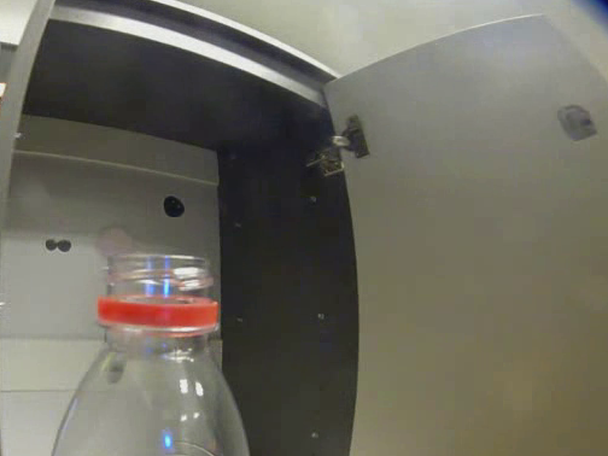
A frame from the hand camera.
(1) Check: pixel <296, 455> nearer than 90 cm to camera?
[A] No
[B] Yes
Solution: B
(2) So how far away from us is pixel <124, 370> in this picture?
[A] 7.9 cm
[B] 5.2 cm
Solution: A
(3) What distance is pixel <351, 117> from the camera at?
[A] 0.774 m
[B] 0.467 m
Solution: B
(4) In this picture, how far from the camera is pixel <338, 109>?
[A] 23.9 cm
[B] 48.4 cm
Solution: B
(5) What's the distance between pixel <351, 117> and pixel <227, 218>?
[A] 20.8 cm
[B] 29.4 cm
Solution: B
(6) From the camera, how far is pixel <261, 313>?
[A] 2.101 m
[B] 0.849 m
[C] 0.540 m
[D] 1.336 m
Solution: C
